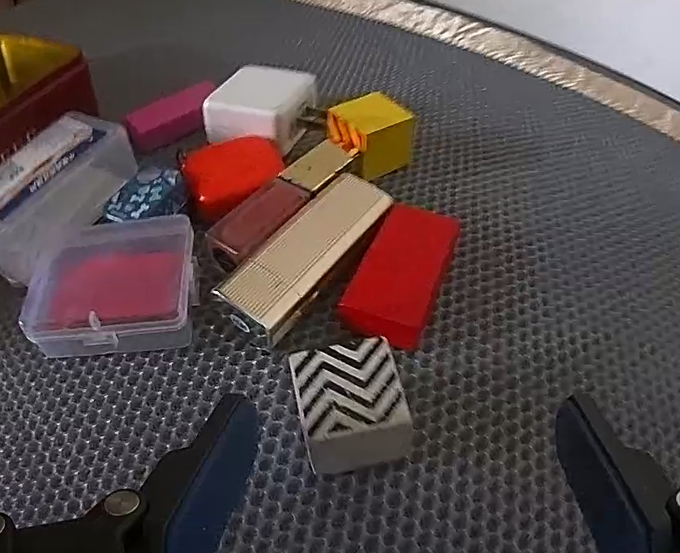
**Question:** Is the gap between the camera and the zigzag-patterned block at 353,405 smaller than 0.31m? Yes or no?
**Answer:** yes

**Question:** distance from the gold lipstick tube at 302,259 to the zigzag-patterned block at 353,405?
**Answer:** 70mm

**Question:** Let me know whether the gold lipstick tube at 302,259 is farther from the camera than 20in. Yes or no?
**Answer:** no

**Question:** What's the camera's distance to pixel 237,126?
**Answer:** 255mm

